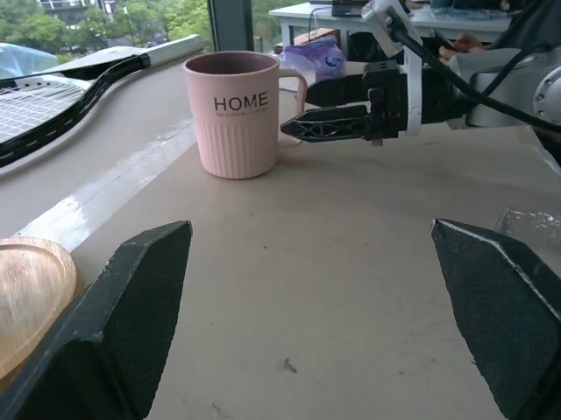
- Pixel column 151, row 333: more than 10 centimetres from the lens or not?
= No.
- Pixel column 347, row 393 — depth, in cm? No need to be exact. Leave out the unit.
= 16
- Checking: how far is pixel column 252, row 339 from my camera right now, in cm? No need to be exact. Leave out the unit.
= 19
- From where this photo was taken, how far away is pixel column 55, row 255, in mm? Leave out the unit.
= 215
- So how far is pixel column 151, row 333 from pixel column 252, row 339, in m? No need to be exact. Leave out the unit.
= 0.13
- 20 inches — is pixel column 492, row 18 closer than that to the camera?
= No.
